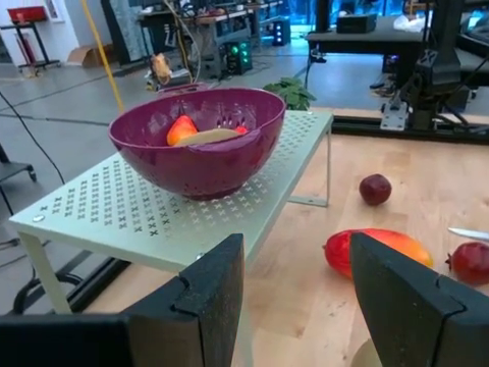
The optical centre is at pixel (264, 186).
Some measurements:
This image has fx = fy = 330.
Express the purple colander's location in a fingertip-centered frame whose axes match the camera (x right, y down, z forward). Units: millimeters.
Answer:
[-53, -30, 126]
